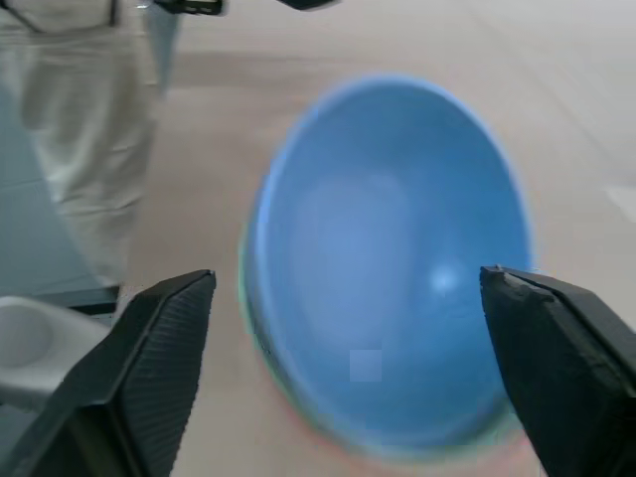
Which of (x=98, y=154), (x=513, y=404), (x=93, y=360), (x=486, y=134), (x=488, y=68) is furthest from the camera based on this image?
(x=98, y=154)

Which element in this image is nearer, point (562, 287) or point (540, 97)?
point (562, 287)

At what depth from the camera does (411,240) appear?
0.618 feet

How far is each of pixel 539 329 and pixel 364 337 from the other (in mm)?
97

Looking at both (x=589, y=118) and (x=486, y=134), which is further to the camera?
(x=589, y=118)

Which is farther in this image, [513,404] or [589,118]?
[589,118]

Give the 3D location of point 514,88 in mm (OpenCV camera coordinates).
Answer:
(206, -153, 397)

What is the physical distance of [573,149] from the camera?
34.5 cm

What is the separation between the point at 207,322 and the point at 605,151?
393 millimetres

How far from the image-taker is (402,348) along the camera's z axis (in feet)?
0.535

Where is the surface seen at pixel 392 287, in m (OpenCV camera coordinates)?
(0.036, 0.022, 0.179)

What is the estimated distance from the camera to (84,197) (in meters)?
0.760

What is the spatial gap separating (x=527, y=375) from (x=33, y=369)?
0.431 meters

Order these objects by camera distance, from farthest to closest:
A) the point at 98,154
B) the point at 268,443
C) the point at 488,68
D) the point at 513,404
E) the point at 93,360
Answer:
the point at 98,154 → the point at 488,68 → the point at 268,443 → the point at 513,404 → the point at 93,360

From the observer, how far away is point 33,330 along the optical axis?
37.8 cm

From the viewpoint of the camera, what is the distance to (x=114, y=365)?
0.194ft

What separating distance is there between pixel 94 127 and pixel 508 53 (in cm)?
64.6

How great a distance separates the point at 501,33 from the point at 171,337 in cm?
54.7

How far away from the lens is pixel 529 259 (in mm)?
169

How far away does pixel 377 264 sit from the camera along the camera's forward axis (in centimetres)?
18.2

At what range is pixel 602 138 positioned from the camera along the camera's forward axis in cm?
35.7

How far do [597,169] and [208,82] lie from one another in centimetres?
34.4

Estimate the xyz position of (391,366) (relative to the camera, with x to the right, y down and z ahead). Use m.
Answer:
(0.031, 0.051, 0.156)
